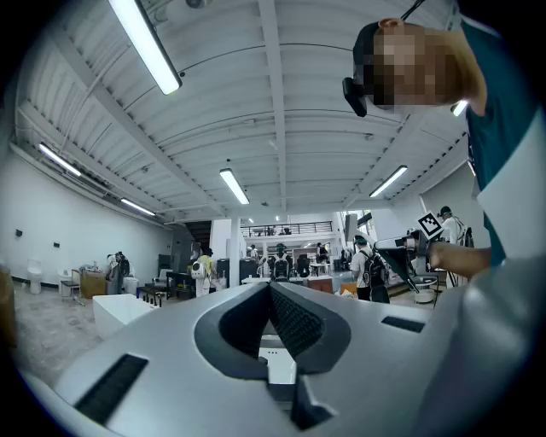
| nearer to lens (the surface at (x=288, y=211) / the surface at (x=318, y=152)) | surface at (x=318, y=152) |
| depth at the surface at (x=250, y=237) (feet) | 19.3 |
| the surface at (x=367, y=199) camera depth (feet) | 12.8 |
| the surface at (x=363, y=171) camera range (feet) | 8.1 |
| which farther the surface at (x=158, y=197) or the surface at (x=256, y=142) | surface at (x=158, y=197) |
